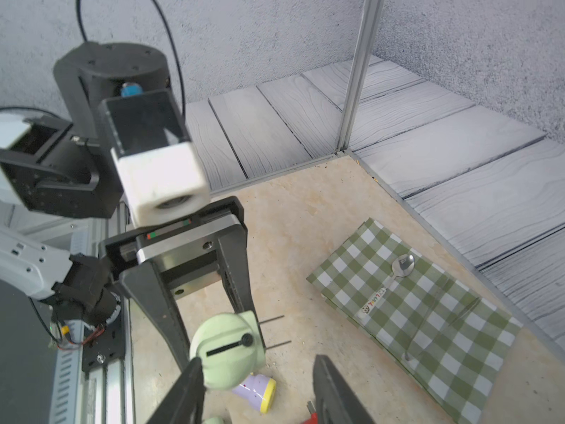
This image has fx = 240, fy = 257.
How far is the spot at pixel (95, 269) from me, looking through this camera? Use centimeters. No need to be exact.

36 cm.

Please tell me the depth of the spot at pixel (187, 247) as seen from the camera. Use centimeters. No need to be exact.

15 cm.

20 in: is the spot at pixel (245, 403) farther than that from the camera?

No.

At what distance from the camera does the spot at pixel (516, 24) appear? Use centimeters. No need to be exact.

42 cm.

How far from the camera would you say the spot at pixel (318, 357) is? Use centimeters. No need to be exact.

9 cm.

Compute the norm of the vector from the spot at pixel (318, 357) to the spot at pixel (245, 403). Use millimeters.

371 mm.

